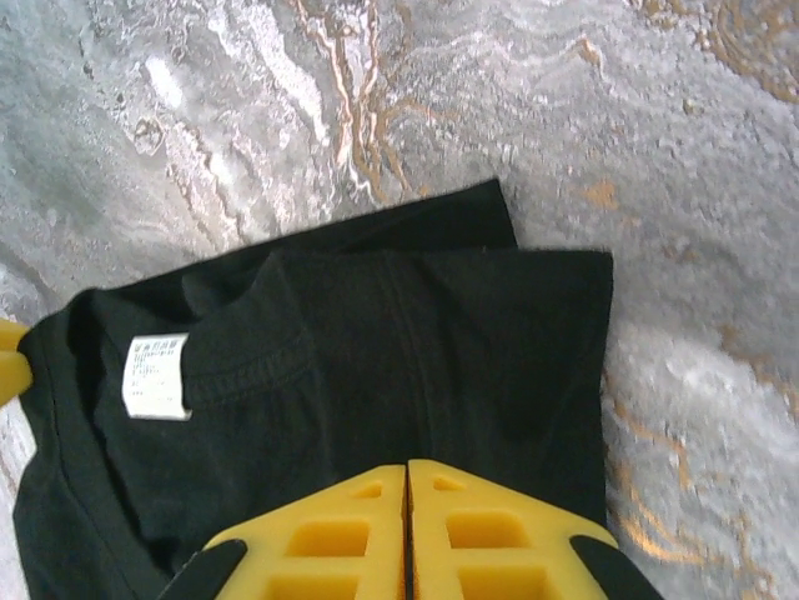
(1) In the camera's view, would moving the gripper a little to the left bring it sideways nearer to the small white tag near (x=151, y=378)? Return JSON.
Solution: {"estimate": "yes"}
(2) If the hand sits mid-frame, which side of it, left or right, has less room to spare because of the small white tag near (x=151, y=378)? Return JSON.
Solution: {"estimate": "left"}
